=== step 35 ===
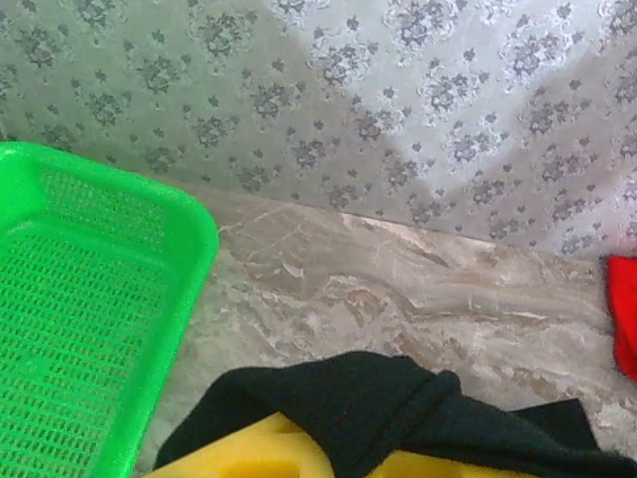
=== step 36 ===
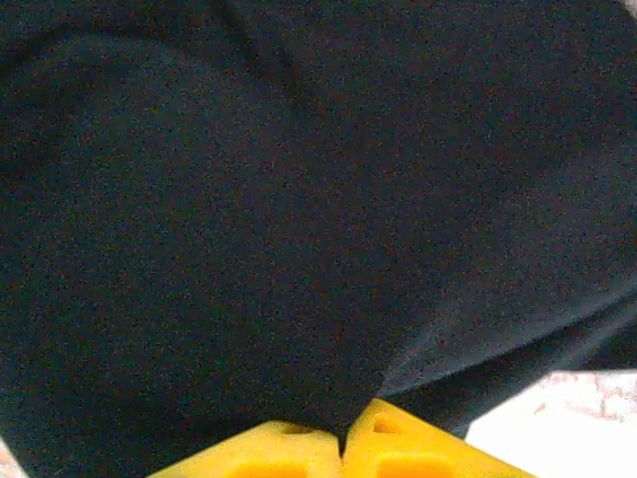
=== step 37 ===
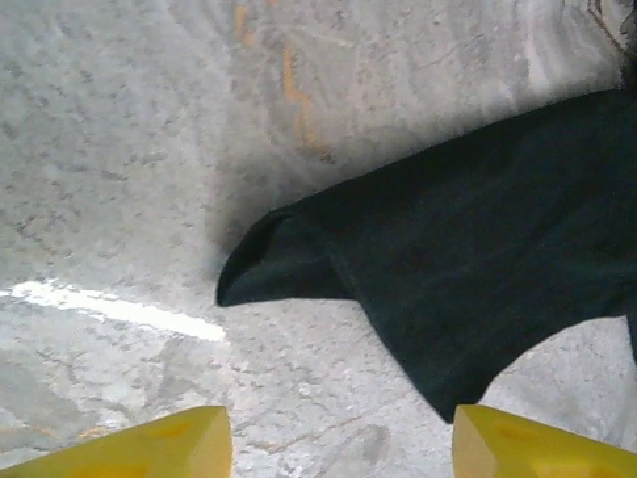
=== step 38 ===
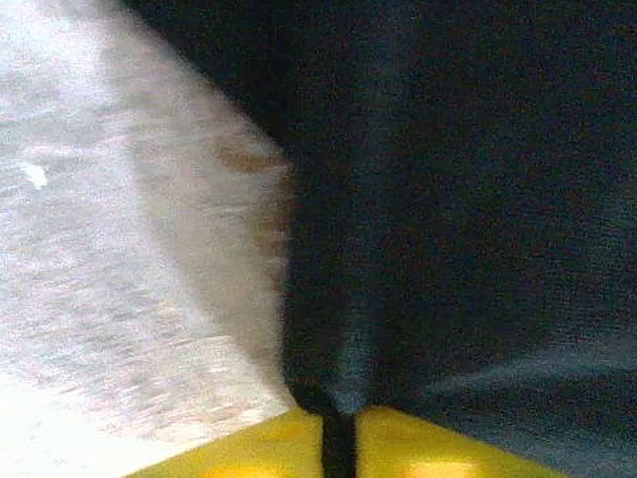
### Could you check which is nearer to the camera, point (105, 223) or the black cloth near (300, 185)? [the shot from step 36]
point (105, 223)

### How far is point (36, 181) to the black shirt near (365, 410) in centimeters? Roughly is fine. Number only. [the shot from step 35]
56

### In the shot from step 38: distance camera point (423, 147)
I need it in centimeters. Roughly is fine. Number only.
6

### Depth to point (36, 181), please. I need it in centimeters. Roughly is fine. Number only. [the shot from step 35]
54

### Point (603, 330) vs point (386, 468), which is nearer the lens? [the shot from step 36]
point (386, 468)

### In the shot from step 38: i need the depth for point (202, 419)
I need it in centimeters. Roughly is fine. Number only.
9

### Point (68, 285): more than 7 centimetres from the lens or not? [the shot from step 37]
yes

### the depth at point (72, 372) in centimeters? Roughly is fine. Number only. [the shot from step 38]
8

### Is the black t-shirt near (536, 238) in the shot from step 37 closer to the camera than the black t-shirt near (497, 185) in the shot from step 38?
no

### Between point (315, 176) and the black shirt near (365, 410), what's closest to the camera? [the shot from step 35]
black shirt near (365, 410)

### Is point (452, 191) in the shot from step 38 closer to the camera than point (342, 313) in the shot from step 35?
yes

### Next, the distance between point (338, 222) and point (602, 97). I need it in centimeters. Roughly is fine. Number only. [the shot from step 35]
34

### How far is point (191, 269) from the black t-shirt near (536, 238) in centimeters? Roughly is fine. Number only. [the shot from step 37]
13

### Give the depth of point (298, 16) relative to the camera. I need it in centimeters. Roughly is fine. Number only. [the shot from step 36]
24

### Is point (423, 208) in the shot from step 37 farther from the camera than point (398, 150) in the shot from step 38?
yes

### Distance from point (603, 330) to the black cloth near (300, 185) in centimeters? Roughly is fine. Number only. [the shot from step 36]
20

